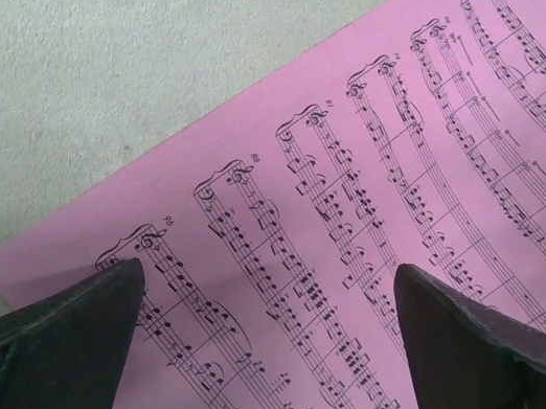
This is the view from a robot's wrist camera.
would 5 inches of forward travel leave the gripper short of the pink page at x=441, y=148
no
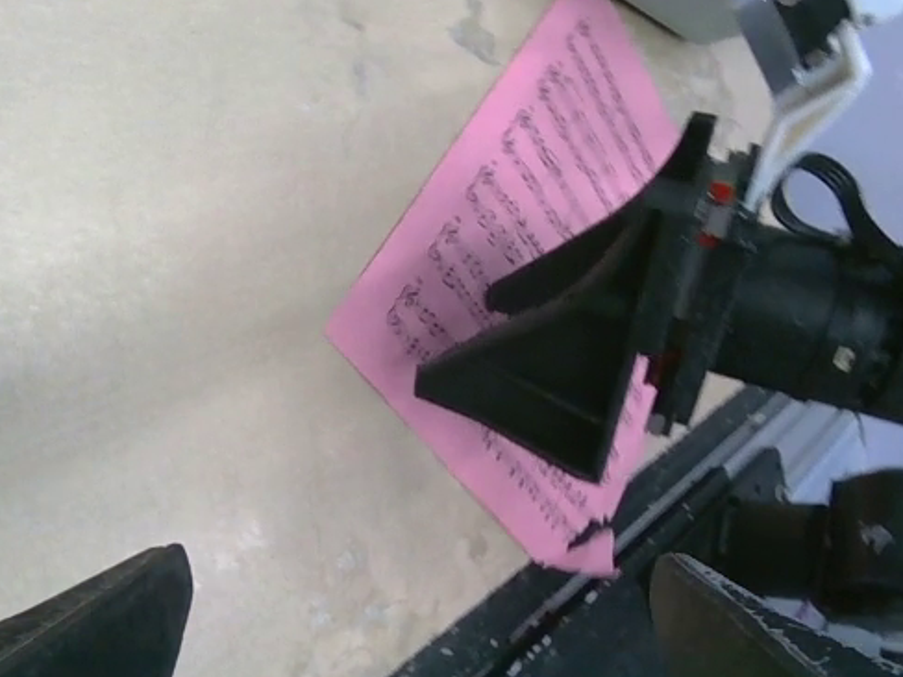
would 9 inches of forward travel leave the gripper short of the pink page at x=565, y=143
yes
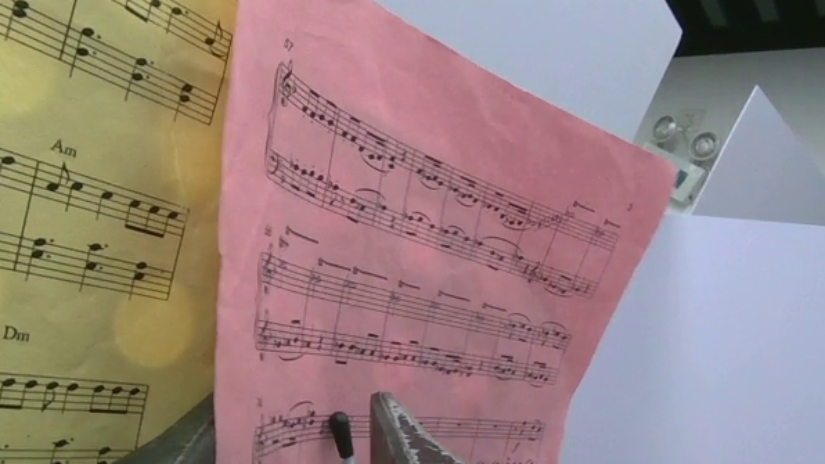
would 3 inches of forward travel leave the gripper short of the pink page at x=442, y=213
no
